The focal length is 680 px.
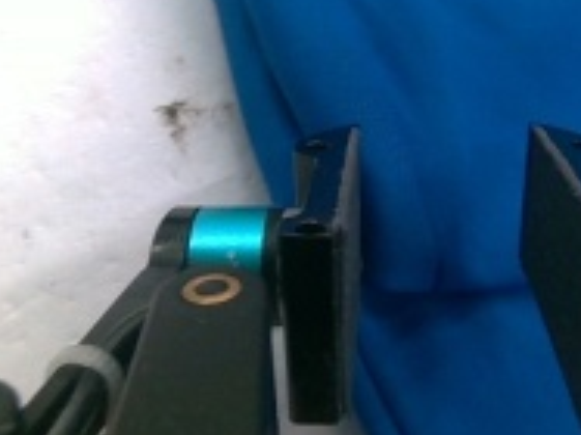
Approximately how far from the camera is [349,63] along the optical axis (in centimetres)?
10.7

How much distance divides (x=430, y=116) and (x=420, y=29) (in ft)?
0.058

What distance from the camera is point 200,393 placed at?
0.196 ft

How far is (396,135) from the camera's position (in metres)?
0.106

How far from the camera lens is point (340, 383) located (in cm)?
7.7

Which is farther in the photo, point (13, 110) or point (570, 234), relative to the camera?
point (13, 110)

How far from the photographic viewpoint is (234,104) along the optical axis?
124mm

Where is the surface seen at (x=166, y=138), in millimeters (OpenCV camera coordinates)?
(-22, -14, 124)

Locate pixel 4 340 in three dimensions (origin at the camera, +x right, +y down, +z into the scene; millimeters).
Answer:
(-42, 18, 109)

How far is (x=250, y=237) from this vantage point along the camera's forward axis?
3.22 inches

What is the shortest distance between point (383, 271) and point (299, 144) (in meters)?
0.023

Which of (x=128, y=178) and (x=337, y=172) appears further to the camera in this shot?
(x=128, y=178)

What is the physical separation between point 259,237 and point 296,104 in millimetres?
31

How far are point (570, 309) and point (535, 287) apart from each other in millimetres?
13

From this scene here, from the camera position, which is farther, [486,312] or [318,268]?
[486,312]

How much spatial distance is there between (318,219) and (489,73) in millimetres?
64

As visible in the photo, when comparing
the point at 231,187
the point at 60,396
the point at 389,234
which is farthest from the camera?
the point at 231,187

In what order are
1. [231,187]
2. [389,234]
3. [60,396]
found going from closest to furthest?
[60,396], [389,234], [231,187]

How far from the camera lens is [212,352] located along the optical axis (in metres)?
0.064

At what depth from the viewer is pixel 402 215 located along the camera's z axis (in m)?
0.102

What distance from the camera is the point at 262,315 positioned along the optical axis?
0.226ft

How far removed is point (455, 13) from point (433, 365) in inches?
2.55

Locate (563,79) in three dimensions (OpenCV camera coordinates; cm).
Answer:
(5.5, -2.8, 12.8)
